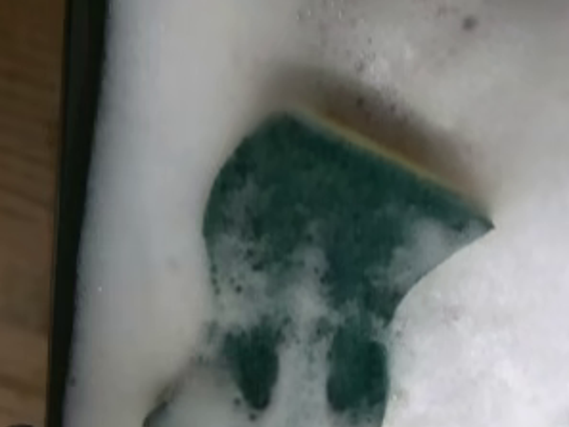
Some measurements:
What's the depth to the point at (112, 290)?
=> Maybe 215 millimetres.
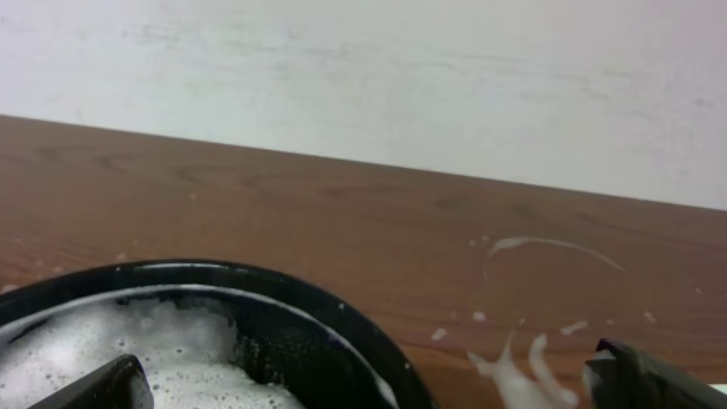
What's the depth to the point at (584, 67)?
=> Maybe 541 millimetres.
